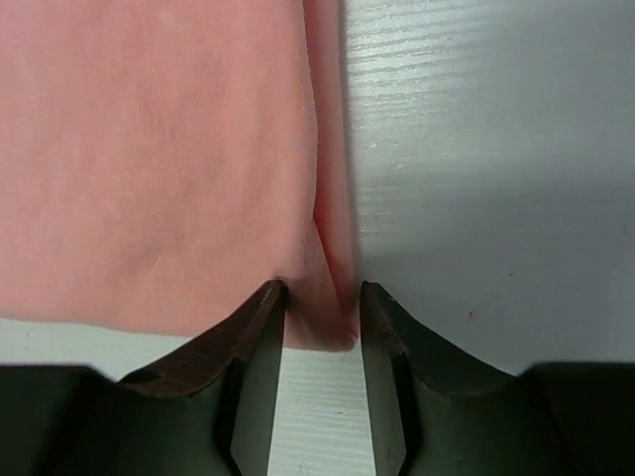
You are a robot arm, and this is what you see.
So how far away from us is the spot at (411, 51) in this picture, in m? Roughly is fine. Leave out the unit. 0.12
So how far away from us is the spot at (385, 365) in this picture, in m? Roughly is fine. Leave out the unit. 0.10
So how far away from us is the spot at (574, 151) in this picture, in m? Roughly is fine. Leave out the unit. 0.12
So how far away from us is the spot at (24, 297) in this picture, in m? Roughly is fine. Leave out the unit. 0.20
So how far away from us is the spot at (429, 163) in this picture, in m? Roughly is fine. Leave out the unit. 0.13
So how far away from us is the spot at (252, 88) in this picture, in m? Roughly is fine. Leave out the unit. 0.13
